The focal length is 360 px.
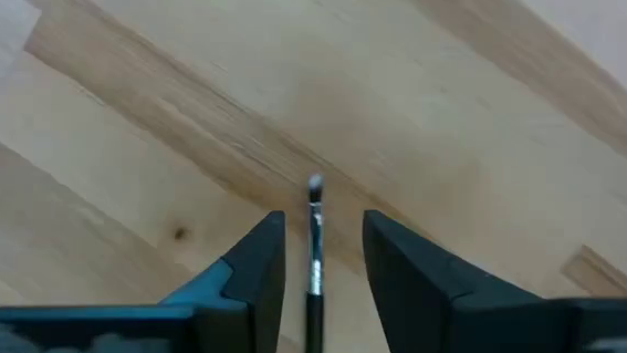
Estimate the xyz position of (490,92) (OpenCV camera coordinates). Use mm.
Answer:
(56, -27, 116)

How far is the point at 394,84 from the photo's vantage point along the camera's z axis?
115 mm

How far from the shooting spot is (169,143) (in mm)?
117

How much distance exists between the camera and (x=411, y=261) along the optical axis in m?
0.075

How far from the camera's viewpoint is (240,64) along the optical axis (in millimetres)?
113

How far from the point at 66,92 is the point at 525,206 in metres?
0.157

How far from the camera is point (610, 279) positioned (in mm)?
129

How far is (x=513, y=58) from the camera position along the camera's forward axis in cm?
11.3

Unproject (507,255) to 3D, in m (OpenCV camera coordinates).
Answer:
(0.067, 0.027, 0.127)

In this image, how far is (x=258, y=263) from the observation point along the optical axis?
7.2 centimetres

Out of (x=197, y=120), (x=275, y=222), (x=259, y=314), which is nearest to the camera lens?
(x=259, y=314)

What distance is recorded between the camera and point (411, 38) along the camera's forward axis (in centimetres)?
11.2

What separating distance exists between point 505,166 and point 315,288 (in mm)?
76

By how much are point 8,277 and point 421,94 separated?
0.160m

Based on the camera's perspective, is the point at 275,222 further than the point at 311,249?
No

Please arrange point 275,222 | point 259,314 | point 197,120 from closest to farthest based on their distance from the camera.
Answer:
point 259,314
point 275,222
point 197,120

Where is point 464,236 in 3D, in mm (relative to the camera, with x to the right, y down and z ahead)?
(52, 20, 126)

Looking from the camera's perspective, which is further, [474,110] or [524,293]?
[474,110]

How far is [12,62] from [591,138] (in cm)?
19.0

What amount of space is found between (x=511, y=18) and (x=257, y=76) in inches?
3.17

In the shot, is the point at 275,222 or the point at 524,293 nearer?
the point at 524,293

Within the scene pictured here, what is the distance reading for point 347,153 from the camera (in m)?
0.119

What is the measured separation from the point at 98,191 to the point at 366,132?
94 millimetres
